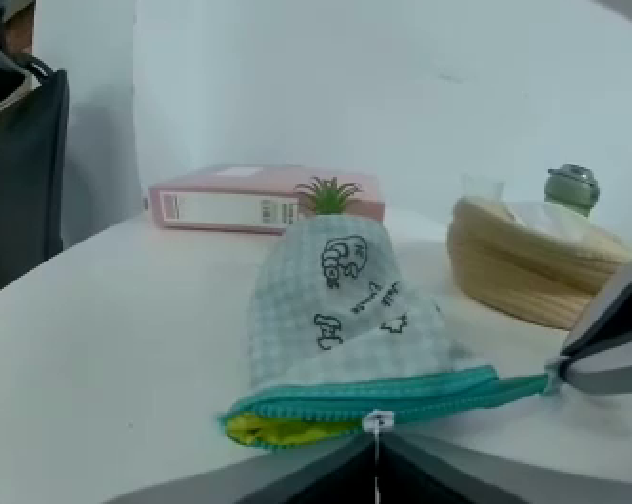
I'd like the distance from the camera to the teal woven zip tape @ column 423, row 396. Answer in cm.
11.5
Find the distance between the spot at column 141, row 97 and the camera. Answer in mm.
534
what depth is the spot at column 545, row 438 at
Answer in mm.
109
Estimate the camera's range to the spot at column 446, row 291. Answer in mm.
269
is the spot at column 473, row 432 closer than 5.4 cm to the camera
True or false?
false
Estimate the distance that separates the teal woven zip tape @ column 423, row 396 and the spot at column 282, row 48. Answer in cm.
71.5
